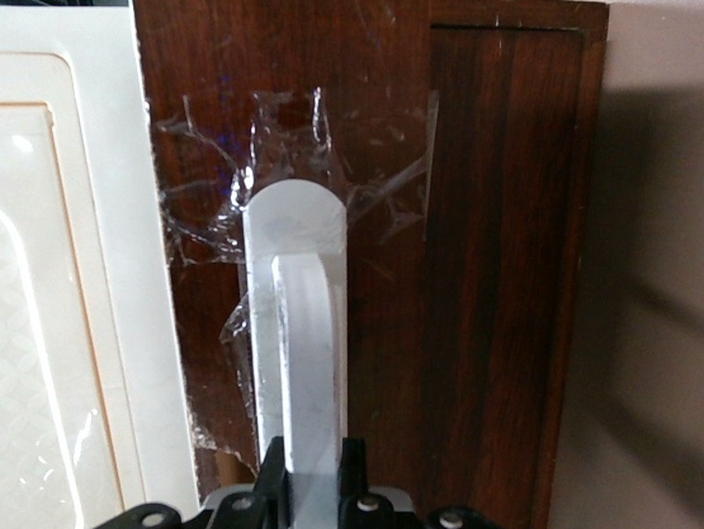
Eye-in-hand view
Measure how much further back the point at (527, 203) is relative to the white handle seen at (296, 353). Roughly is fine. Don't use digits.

Twelve centimetres.

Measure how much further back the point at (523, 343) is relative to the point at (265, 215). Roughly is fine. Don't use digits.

Thirteen centimetres.

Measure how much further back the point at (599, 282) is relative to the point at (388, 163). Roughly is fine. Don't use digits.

Ten centimetres.

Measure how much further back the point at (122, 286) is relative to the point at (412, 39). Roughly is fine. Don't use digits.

Nine centimetres.

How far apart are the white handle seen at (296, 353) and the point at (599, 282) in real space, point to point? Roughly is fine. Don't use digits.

Nineteen centimetres.

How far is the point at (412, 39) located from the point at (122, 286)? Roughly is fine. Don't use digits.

Seventeen centimetres.

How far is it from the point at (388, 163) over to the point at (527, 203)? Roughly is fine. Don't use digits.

Thirteen centimetres.

